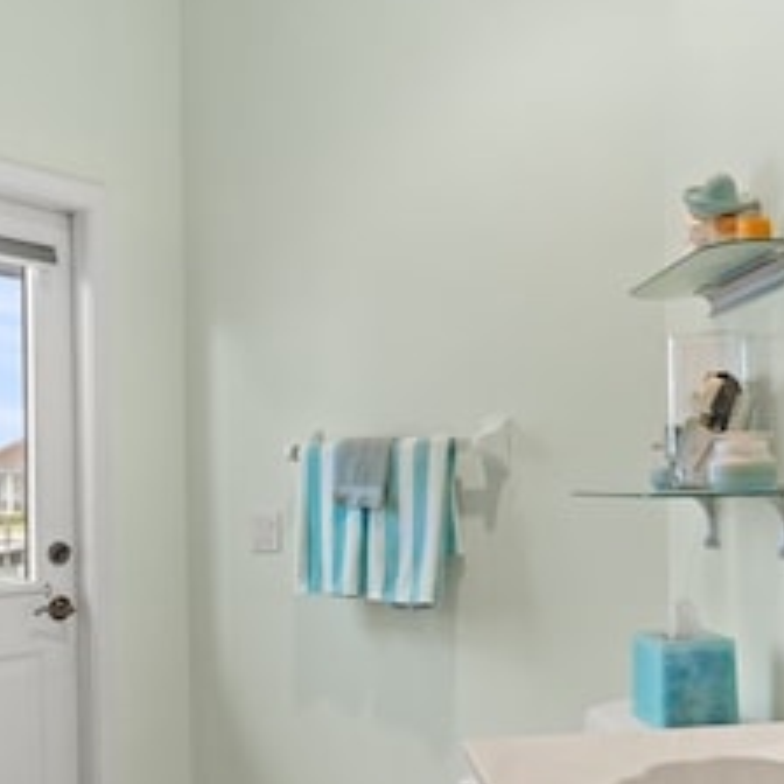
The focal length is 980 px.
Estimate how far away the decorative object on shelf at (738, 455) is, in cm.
153.4
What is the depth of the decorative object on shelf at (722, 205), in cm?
157.4
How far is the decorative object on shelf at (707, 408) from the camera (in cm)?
164.5
